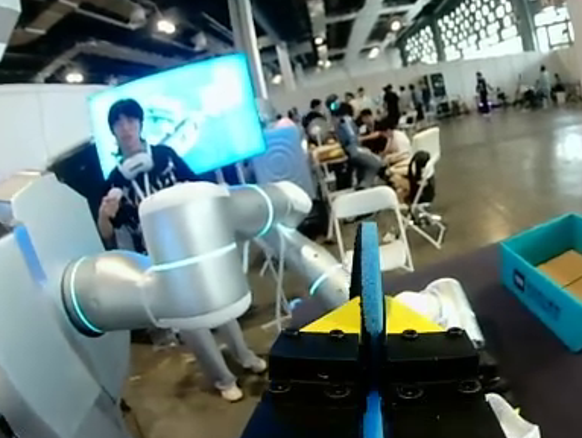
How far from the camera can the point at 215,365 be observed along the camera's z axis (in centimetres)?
170.5

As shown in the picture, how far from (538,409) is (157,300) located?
0.68m

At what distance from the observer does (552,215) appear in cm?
217.9

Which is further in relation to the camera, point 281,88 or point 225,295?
point 281,88

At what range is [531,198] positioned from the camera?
2.60 meters

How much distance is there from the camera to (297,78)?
289.07 inches

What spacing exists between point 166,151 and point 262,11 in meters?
6.35

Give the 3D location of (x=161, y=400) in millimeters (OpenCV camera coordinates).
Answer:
(-952, 1220, 1802)

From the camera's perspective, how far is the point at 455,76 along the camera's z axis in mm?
6570

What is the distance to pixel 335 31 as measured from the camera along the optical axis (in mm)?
6949

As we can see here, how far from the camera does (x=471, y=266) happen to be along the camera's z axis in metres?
0.93

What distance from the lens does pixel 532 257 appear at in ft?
2.47

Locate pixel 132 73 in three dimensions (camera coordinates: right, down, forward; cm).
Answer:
(-349.2, -277.6, 562.5)

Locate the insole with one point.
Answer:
(368, 279)

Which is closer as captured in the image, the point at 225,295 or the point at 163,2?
the point at 225,295

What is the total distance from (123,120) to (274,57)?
6.78 metres

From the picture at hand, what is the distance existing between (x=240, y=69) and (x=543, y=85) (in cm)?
761.5

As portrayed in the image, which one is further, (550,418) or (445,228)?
(445,228)
